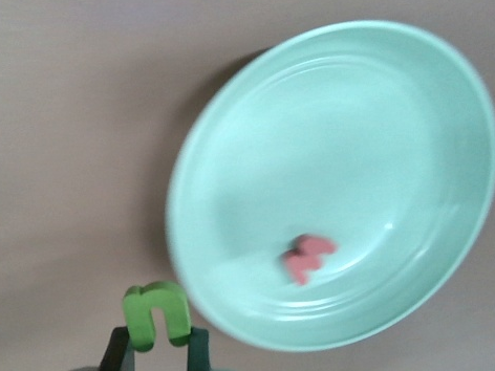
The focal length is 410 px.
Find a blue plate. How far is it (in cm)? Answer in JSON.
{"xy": [352, 136], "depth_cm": 24.0}
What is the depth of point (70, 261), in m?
0.242
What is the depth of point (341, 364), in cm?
31.2
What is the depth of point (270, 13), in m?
0.212
